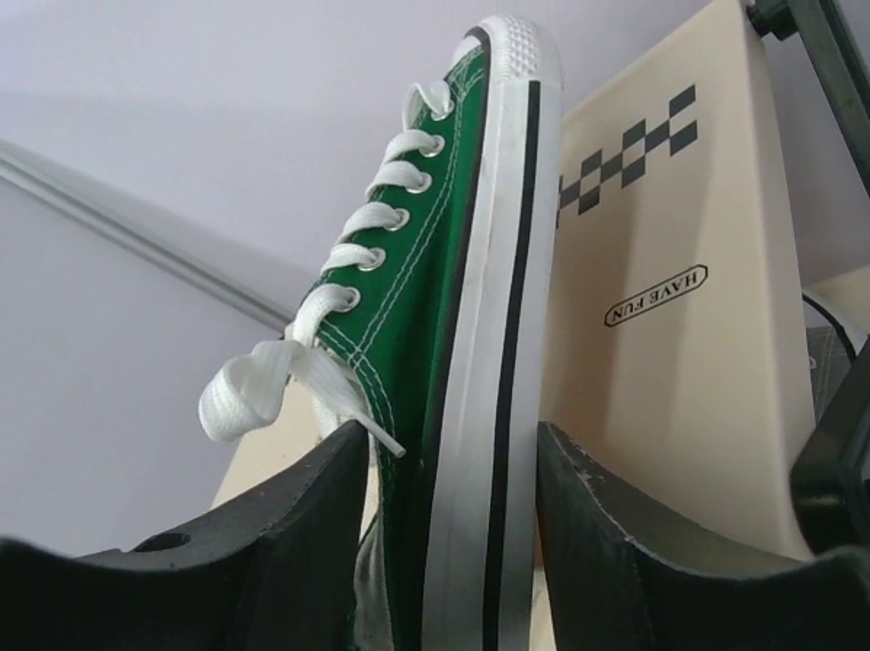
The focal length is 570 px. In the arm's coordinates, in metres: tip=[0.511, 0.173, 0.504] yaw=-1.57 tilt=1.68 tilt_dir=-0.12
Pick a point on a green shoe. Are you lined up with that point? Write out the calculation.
Green shoe: at (415, 340)
Spot straight below the gripper: (451, 430)
Error right in the image ≈ 0.007 m, after correcting for the viewing angle (in raw pixels, the point is left of the landing spot)
Error up in the image ≈ 0.015 m
Image right, in the arm's axes = (cos(yaw), sin(yaw)) = (cos(-1.57), sin(-1.57)) = (0.001, -1.000)
Image up, in the arm's axes = (-sin(yaw), cos(yaw)) = (1.000, 0.001)
Move = error right · image right + error up · image up = 0.007 · (0.001, -1.000) + 0.015 · (1.000, 0.001) = (0.015, -0.007) m
Goal = tip + move = (0.511, 0.173) + (0.015, -0.007) = (0.526, 0.166) m
Length of the move = √(0.015² + (-0.007)²) = 0.017 m
Lined up (within 0.02 m)? 0.017 < 0.02, so yes
